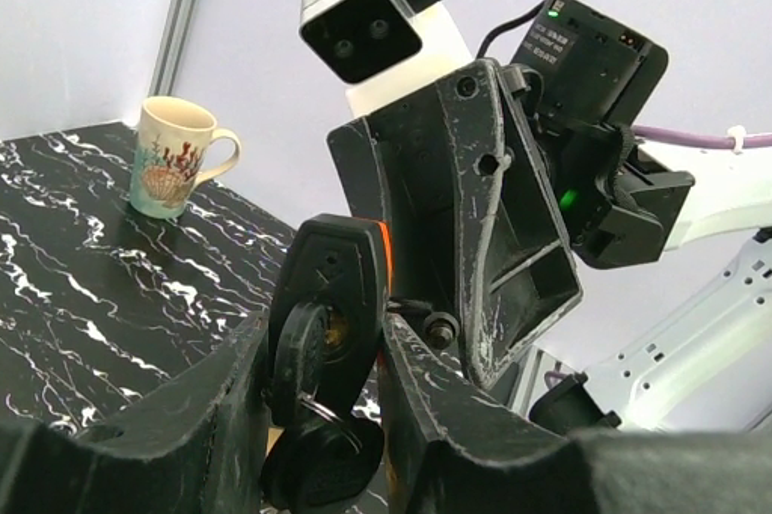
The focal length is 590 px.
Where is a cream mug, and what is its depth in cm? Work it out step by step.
Pixel: (180, 130)
Edge pixels: (179, 213), (193, 105)
Span in the image = √((193 − 179)² + (213 − 105)²) = 109 px
Actual span ≈ 14.2 cm
Depth = focal length × actual span ÷ span in the image = 590 × 14.2 ÷ 109 = 76.9 cm
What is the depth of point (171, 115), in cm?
75.9
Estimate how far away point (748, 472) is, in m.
0.033
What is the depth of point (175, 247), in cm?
73.7
